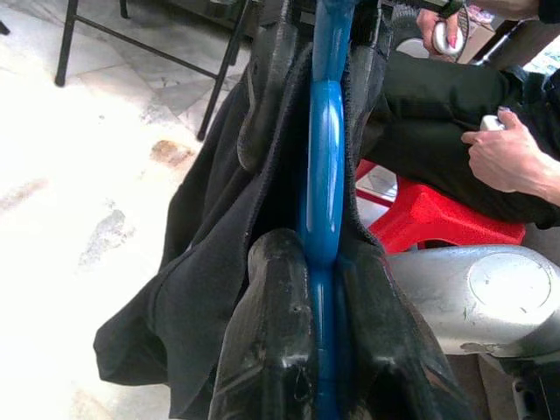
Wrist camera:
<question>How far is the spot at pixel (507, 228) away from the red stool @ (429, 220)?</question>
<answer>161 millimetres</answer>
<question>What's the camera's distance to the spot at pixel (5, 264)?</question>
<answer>703 millimetres</answer>
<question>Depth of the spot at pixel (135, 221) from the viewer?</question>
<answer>858 millimetres</answer>
